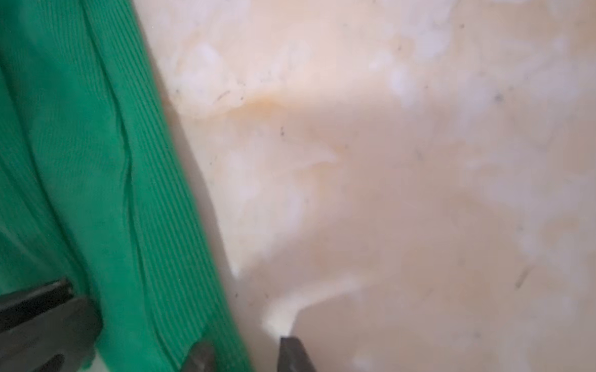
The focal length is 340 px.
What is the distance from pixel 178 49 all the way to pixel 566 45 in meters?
0.100

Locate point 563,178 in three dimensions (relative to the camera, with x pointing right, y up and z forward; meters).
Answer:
(0.056, 0.002, 0.084)

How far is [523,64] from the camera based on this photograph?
8.4cm

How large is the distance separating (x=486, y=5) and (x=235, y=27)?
6.4 centimetres

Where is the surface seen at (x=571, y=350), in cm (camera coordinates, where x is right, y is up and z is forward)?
(5.7, -3.3, 8.4)

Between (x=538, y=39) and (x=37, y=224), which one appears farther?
(x=37, y=224)

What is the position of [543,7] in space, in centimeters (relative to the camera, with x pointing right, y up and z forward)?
(5.3, 3.7, 8.3)

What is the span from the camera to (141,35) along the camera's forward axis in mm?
109

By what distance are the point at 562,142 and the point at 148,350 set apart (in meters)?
0.116

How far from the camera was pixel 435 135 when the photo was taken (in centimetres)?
8.9

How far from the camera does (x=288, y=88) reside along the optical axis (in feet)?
0.319

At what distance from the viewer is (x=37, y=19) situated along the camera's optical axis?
4.15 inches

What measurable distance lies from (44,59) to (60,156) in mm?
34

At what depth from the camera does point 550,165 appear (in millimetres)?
84

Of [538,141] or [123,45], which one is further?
[123,45]

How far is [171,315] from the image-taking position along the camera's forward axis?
0.314ft

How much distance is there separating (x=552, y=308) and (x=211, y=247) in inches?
3.31

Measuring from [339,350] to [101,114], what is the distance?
0.099 meters

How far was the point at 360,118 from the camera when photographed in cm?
9.3

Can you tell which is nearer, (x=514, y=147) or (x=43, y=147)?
(x=514, y=147)

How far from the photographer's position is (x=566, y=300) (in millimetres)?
84
